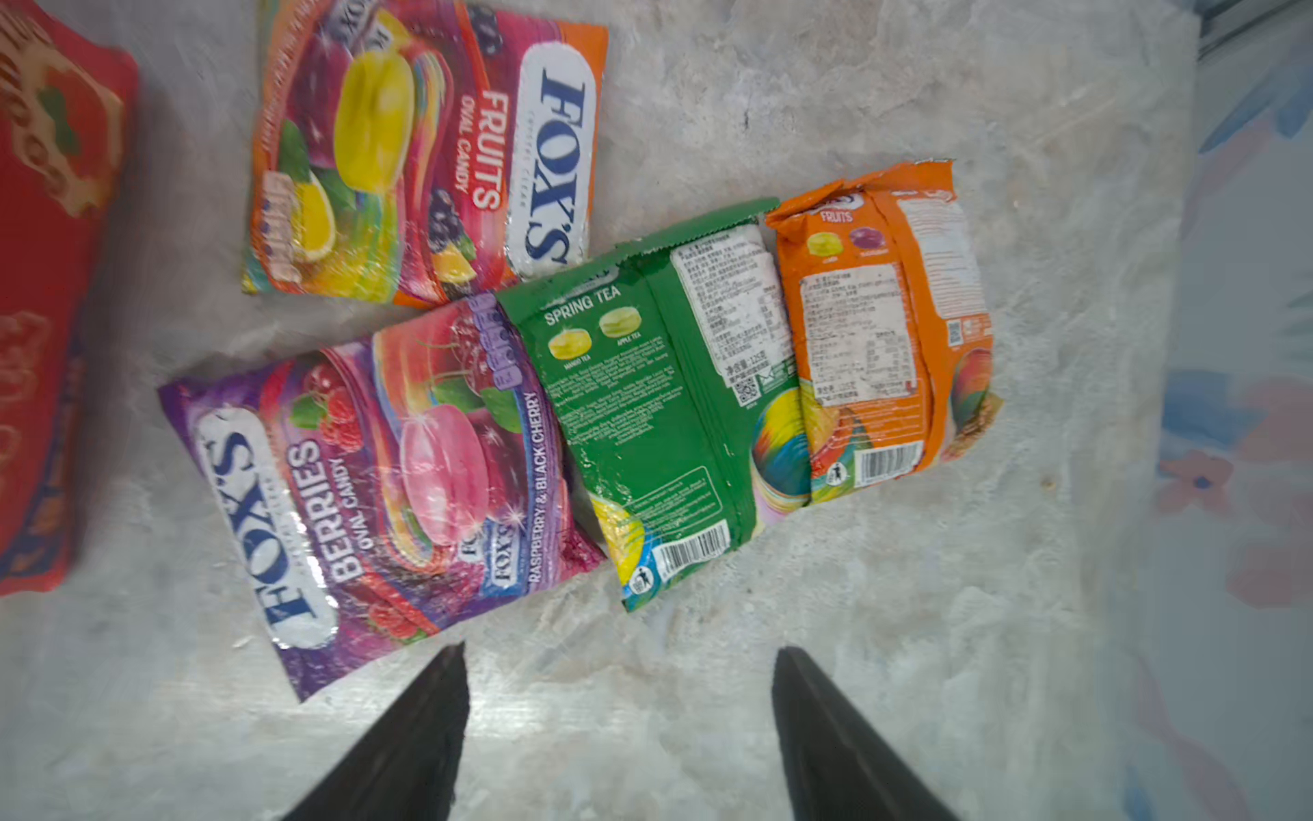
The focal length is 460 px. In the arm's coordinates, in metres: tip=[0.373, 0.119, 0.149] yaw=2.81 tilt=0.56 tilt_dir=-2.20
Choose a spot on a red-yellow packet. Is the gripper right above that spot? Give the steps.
Red-yellow packet: at (877, 261)
Where the gripper would land: (571, 548)
Error right in the image ≈ 0.143 m
Error up in the image ≈ 0.124 m
Image right, in the arm's axes = (cos(yaw), sin(yaw)) = (cos(2.81), sin(2.81)) = (-0.946, 0.326)
Image up, in the arm's axes = (-sin(yaw), cos(yaw)) = (-0.326, -0.946)
Move = error right * image right + error up * image up = 0.143 * (-0.946, 0.326) + 0.124 * (-0.326, -0.946) = (-0.176, -0.071) m
Target = tip + move = (0.373, 0.119) + (-0.176, -0.071) = (0.197, 0.048) m
Distance to move = sqrt((-0.176)^2 + (-0.071)^2) = 0.190 m
Lined up (within 0.02 m)? 0.190 >= 0.02, so no
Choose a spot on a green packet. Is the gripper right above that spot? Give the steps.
Green packet: at (654, 332)
Where the gripper would land: (571, 548)
Error right in the image ≈ 0.035 m
Error up in the image ≈ 0.090 m
Image right, in the arm's axes = (cos(yaw), sin(yaw)) = (cos(2.81), sin(2.81)) = (-0.946, 0.326)
Image up, in the arm's axes = (-sin(yaw), cos(yaw)) = (-0.326, -0.946)
Move = error right * image right + error up * image up = 0.035 * (-0.946, 0.326) + 0.090 * (-0.326, -0.946) = (-0.062, -0.074) m
Target = tip + move = (0.373, 0.119) + (-0.062, -0.074) = (0.311, 0.045) m
Distance to move = sqrt((-0.062)^2 + (-0.074)^2) = 0.097 m
Lined up (within 0.02 m)? 0.097 >= 0.02, so no
